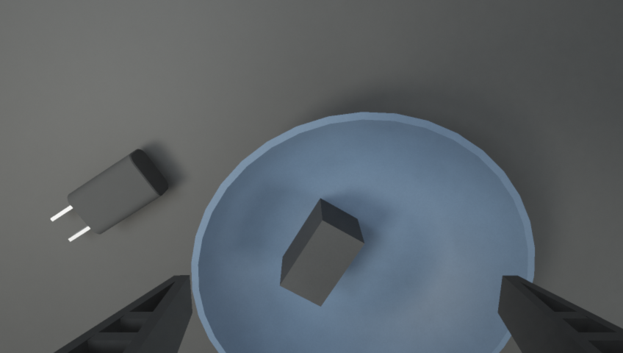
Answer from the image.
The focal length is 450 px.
> Which is the more faraway one, the bowl at <405, 263> or the block at <321, 252>?
the bowl
> Please tell me whether the spot at pixel <217, 203> or the spot at pixel <577, 198> is farther from the camera.
the spot at pixel <577, 198>
> the depth at the spot at pixel <246, 310>?
approx. 22.3 cm
> depth from camera for the charger at <116, 193>
approx. 20.4 cm
> What distance is there between the block at <321, 252> and the charger at <116, 193>?
approx. 9.7 cm
> Guess how far the spot at pixel <330, 210> is from the lens.
approx. 21.2 cm
